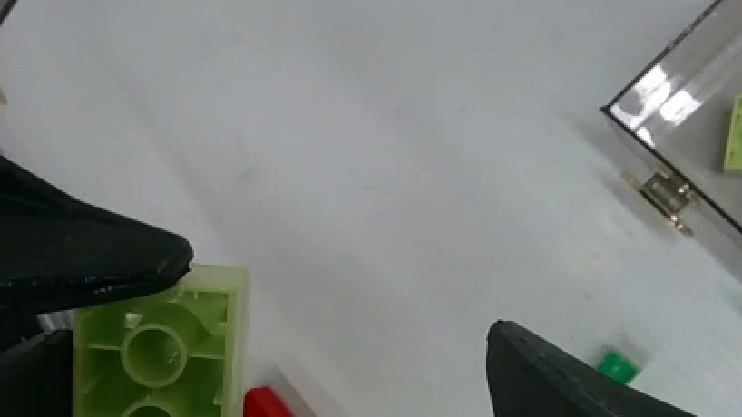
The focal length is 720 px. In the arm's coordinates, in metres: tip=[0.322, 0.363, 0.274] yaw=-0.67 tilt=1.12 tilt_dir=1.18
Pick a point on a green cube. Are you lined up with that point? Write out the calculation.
Green cube: pixel (156, 356)
Where the gripper would land if lowered vertically: (283, 340)
Error right in the image ≈ -0.021 m
Error up in the image ≈ -0.003 m
Image right, in the arm's axes = (cos(yaw), sin(yaw)) = (cos(-0.67), sin(-0.67)) = (0.784, -0.621)
Image up, in the arm's axes = (-sin(yaw), cos(yaw)) = (0.621, 0.784)
Move = error right × image right + error up × image up = -0.021 × (0.784, -0.621) + (-0.003) × (0.621, 0.784) = (-0.018, 0.011) m
New position = tip + move = (0.322, 0.363) + (-0.018, 0.011) = (0.304, 0.374) m
Length of the move = √((-0.018)² + 0.011²) = 0.021 m
Lined up (within 0.02 m)? 0.021 ≥ 0.02, so no
